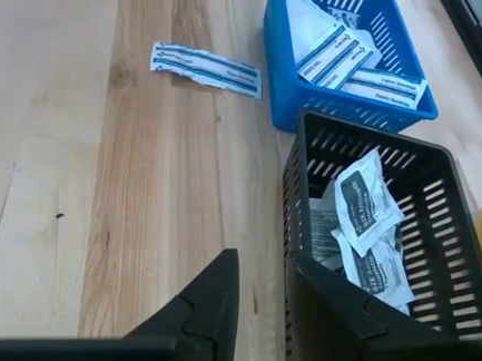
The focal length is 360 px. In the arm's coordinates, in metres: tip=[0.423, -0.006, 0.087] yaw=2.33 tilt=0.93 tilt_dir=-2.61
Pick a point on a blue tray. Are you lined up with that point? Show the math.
Blue tray: pixel (345, 56)
Going straight down, the gripper lands at: (197, 330)
Error right in the image ≈ 0.095 m
Error up in the image ≈ 0.196 m
Image right, in the arm's axes = (cos(yaw), sin(yaw)) = (cos(2.33), sin(2.33)) = (-0.688, 0.725)
Image up, in the arm's axes = (-sin(yaw), cos(yaw)) = (-0.725, -0.688)
Move = error right × image right + error up × image up = 0.095 × (-0.688, 0.725) + 0.196 × (-0.725, -0.688) = (-0.207, -0.066) m
Goal = tip + move = (0.423, -0.006) + (-0.207, -0.066) = (0.216, -0.072) m
Length of the move = √((-0.207)² + (-0.066)²) = 0.217 m
Lined up (within 0.02 m)? 0.217 ≥ 0.02, so no
